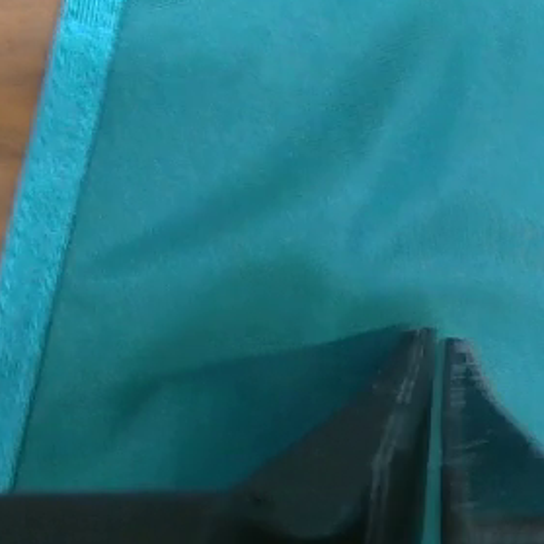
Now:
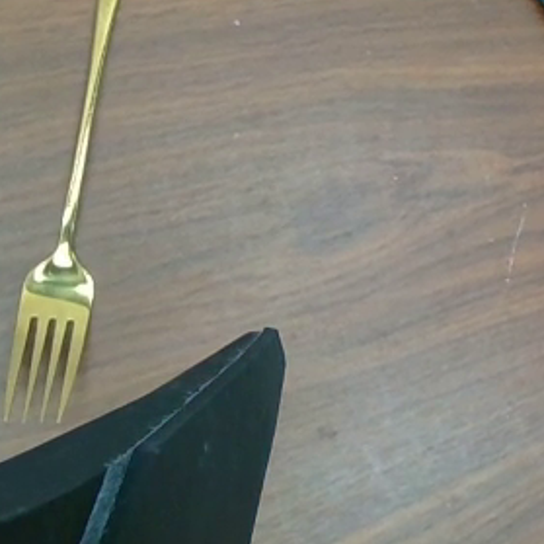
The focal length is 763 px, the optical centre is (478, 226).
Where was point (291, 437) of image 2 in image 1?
out of view
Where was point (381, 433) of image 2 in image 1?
out of view
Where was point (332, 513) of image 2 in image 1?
out of view
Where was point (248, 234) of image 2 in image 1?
out of view
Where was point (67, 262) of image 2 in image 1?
out of view
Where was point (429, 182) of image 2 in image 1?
out of view
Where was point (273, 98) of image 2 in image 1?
out of view
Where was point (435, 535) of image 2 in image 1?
out of view
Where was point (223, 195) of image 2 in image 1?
out of view
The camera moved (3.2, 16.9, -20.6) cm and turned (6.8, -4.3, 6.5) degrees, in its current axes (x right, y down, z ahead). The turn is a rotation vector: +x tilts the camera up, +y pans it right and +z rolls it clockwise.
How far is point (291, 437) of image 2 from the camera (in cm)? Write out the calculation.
Same point in image 1: out of view, so can't triangulate
Depth by eye ≈ 31.7 cm
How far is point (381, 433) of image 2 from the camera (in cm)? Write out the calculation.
Same point in image 1: out of view, so can't triangulate
Depth by eye ≈ 33.3 cm
